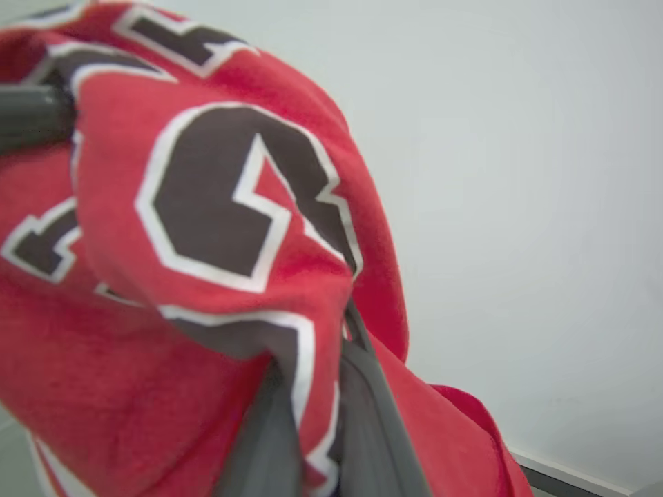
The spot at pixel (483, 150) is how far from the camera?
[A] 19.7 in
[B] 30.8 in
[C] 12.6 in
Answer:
A
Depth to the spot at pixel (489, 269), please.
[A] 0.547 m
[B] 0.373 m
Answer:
A
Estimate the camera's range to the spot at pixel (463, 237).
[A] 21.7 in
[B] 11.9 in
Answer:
A
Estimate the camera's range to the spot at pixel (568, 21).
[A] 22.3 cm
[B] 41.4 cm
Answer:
B
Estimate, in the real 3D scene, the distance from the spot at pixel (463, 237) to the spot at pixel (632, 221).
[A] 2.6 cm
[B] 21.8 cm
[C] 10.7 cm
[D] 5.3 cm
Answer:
B
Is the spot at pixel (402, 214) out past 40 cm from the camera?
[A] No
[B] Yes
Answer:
B
